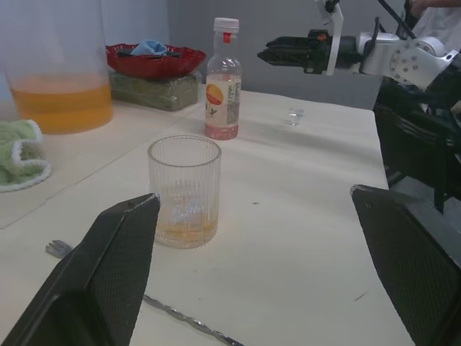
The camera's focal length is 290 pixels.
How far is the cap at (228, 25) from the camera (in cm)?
47.1
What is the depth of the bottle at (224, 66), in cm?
47.0
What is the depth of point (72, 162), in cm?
41.4
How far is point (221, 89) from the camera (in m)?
0.479
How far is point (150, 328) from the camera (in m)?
0.210
